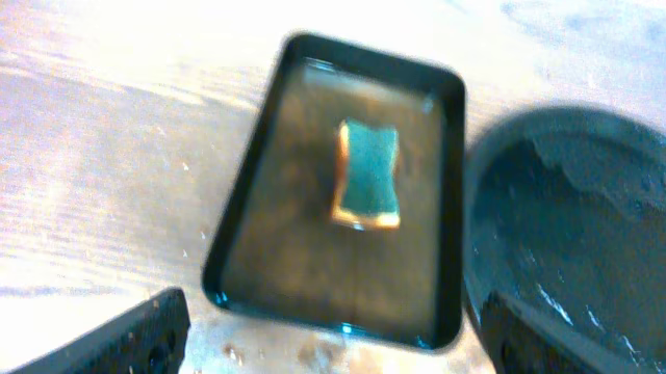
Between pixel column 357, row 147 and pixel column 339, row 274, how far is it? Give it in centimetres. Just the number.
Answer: 10.9
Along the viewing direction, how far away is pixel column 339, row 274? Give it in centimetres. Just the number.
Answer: 27.4
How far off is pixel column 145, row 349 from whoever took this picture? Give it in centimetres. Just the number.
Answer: 7.6
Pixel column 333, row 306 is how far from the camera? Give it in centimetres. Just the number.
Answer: 26.3
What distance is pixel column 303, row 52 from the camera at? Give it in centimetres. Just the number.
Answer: 34.7
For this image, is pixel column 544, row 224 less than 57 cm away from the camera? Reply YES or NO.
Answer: YES
